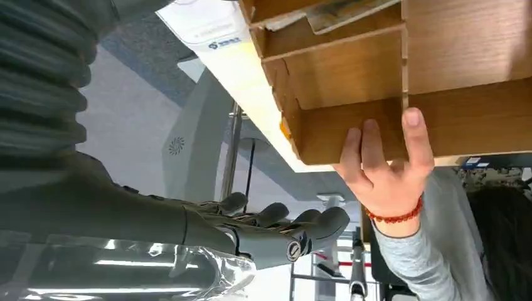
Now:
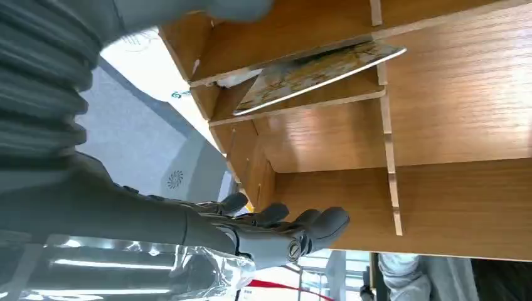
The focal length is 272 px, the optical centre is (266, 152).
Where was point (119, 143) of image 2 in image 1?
[111, 116]
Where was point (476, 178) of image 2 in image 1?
[467, 99]
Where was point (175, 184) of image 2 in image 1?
[177, 151]
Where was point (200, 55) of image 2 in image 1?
[254, 2]
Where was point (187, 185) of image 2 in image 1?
[189, 154]
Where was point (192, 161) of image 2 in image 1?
[192, 128]
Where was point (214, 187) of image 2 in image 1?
[215, 152]
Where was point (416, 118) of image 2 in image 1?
[424, 52]
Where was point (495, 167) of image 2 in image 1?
[482, 90]
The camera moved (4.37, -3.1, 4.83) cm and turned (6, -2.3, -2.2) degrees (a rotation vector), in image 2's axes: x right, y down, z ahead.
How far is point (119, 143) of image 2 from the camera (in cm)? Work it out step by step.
Same point in image 1: (111, 116)
Lens distortion: small
Corrected for the turn = (111, 116) rotated by (-6, 2.3, 2.2) degrees = (127, 140)
Shift in x = 127 - 119 = 8 px, too small to triangulate
Depth ~ 212.2 cm
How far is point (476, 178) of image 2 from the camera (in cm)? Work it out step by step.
Same point in image 1: (467, 99)
Lens distortion: small
Corrected for the turn = (467, 99) rotated by (-6, 2.3, 2.2) degrees = (483, 135)
Shift in y = 135 - 178 = -43 px
Pixels from centre = 135 - 152 = -17 px
Depth = (focal length * move down - pixels from centre * move ahead) / shift = (272 * (-3.1) - (-17) * 4.83) / (-43) = (-843.2 - (-82.11)) / (-43) = -761.09 / (-43) = 17.7 cm
